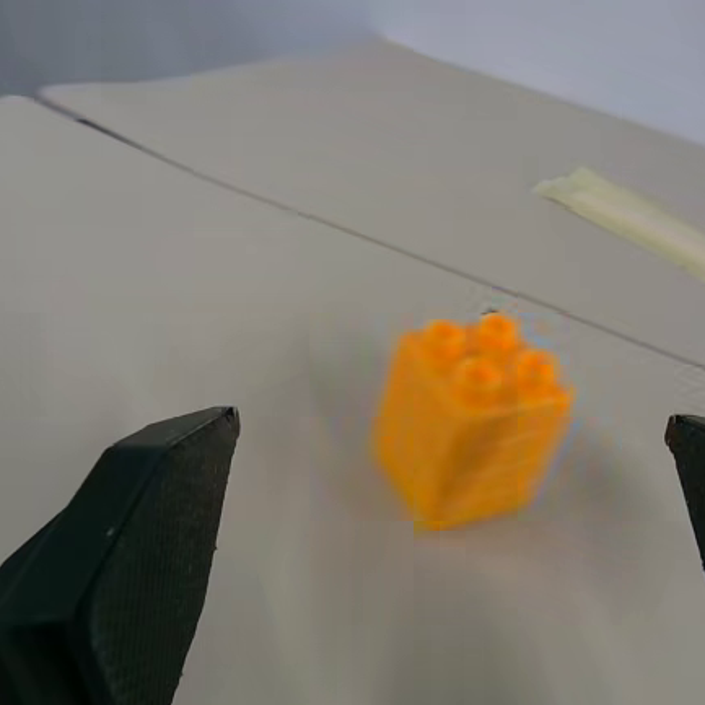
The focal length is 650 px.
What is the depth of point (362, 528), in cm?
14.6
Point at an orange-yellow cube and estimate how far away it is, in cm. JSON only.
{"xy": [469, 420], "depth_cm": 14.0}
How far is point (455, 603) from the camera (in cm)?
13.7
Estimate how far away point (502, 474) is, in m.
0.152
